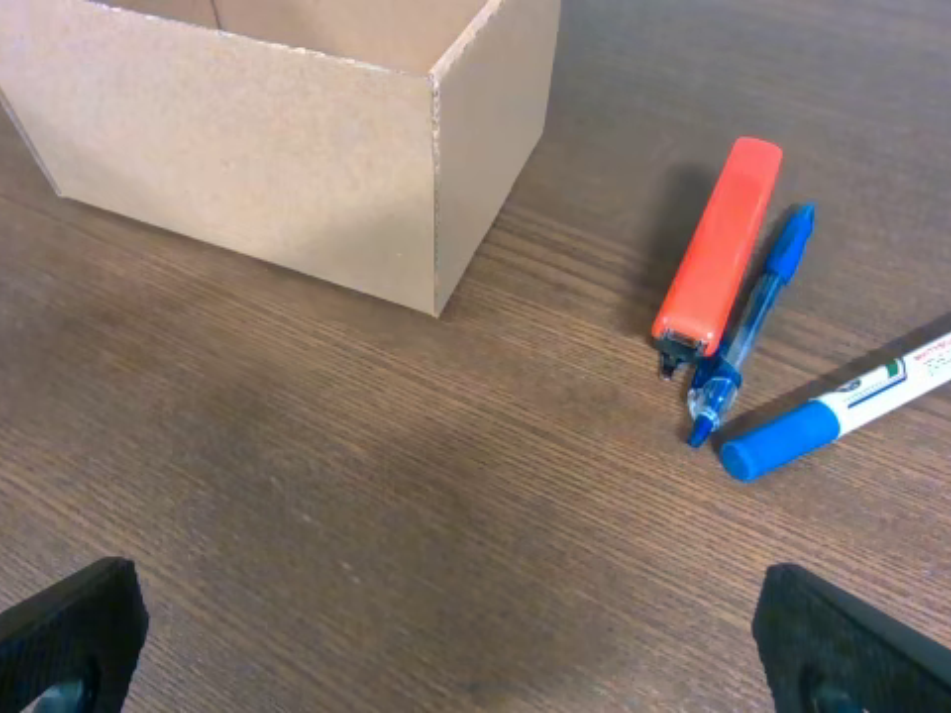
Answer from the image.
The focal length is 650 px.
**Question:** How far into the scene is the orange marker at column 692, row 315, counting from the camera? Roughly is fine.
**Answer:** 22 centimeters

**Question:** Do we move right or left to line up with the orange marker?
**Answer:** right

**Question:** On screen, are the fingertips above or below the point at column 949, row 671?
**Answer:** above

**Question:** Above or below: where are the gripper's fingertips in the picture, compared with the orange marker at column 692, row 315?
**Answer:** below

